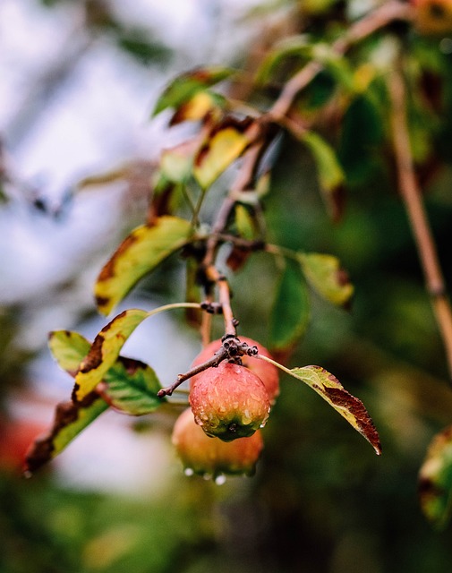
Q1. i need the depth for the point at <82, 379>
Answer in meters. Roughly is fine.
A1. 0.36

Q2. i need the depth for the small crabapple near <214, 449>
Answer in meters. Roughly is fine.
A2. 0.38

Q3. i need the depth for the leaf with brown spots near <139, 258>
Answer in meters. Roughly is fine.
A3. 0.43

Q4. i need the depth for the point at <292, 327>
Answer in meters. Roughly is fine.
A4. 0.47

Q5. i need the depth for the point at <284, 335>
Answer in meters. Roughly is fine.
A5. 0.47

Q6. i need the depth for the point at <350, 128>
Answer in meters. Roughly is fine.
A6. 0.57

